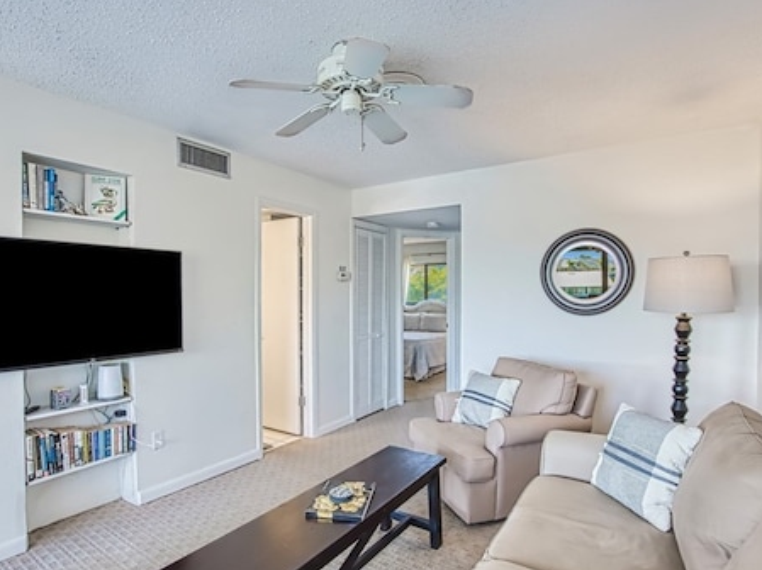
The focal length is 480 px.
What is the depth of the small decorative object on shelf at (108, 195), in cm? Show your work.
Edges: (106, 174), (106, 220)
Real size ≈ 28.3 cm
Size in pixels = 220 - 174 = 46 px
Distance from the camera = focal length · real size / size in pixels = 480 · 28.3 / 46 = 295.3 cm
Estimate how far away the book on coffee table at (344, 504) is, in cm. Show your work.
Edges: (305, 510), (368, 509)
Real size ≈ 24.9 cm
Size in pixels = √((368 - 305)² + (510 - 509)²) = 63 px
Distance from the camera = focal length · real size / size in pixels = 480 · 24.9 / 63 = 189.7 cm
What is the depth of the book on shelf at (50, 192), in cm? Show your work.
Edges: (50, 167), (50, 211)
Real size ≈ 24.5 cm
Size in pixels = 211 - 167 = 44 px
Distance from the camera = focal length · real size / size in pixels = 480 · 24.5 / 44 = 267.3 cm
